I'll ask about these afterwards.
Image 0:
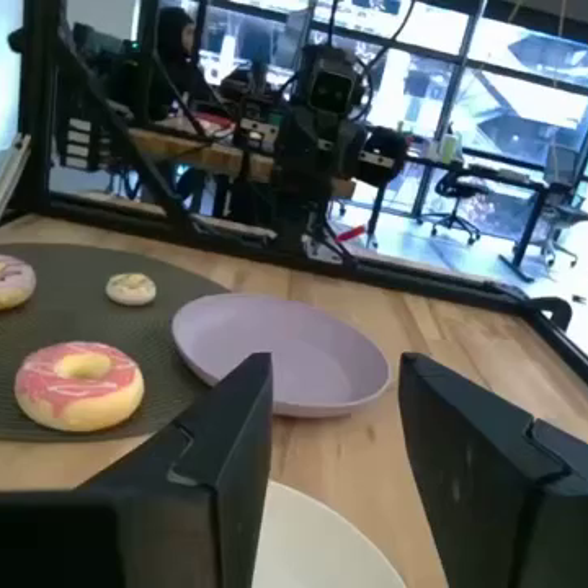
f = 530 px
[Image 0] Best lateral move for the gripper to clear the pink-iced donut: right.
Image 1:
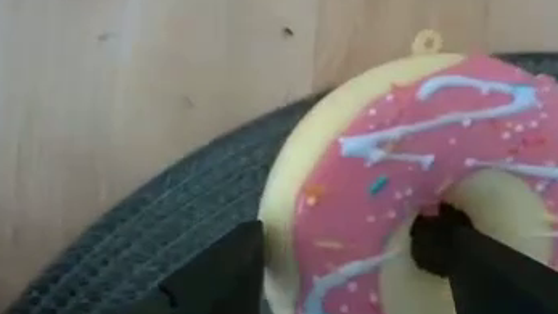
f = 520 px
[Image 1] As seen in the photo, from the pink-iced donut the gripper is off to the left.
